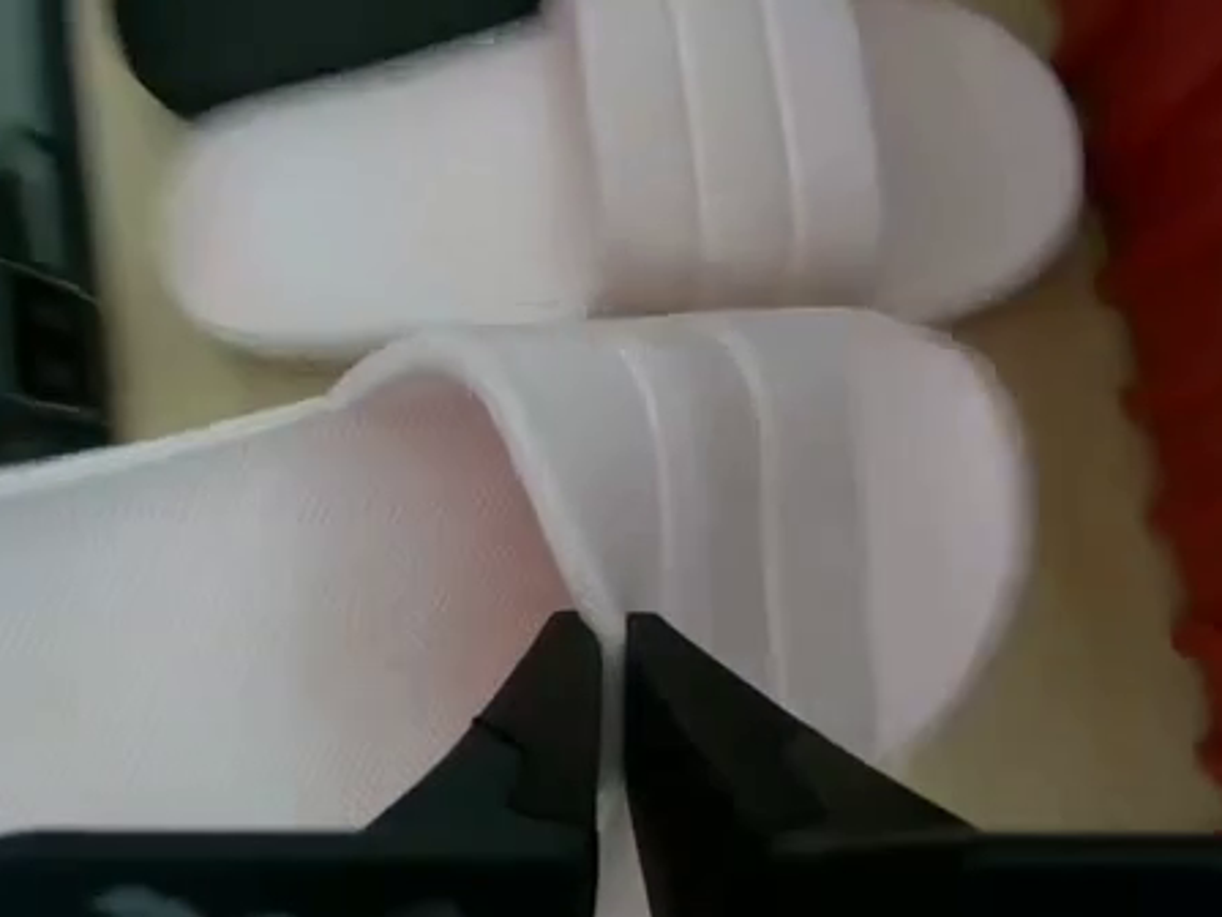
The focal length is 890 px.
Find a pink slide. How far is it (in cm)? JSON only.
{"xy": [653, 154], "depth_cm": 20.9}
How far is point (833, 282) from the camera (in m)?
0.209
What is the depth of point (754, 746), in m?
0.070
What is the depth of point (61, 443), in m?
0.267
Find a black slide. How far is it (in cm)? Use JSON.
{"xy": [216, 50], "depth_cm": 27.4}
